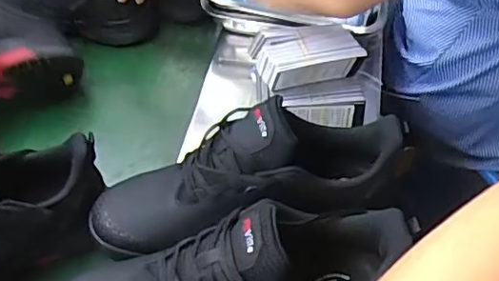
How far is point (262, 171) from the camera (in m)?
0.491
